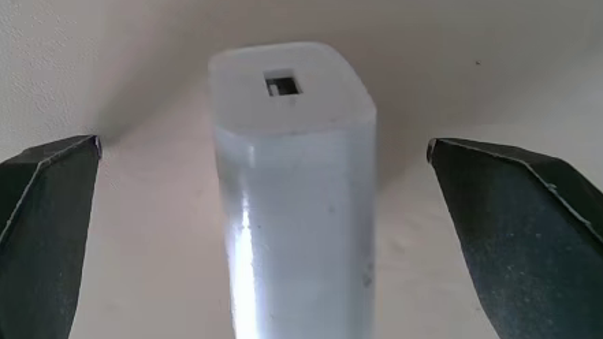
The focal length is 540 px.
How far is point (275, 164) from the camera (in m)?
0.077
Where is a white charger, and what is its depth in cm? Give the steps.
Pixel: (294, 211)
Opposite edges: (225, 221), (373, 207)
Span in the image = √((373 - 225)² + (221 - 207)²) = 149 px
Actual span ≈ 2.3 cm
Distance = focal length · actual span / span in the image = 540 · 2.3 / 149 = 8.3 cm
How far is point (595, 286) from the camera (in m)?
0.063
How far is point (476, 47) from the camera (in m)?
0.101
